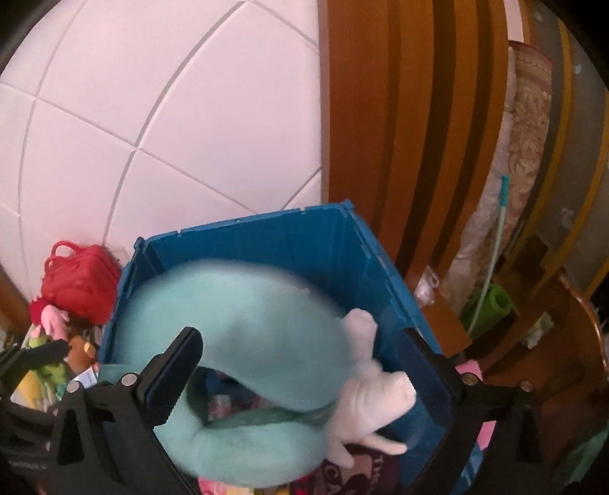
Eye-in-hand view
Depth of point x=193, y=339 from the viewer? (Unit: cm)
Estimated at 9.3 centimetres.
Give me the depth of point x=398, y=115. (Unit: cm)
Depth: 34.9 centimetres.
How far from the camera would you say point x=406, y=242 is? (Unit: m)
Looks like 0.616 metres.
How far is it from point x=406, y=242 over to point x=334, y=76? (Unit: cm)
roughly 47.1 centimetres
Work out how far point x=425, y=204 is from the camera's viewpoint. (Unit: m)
Around 0.526 metres.
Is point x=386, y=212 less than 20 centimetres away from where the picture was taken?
no
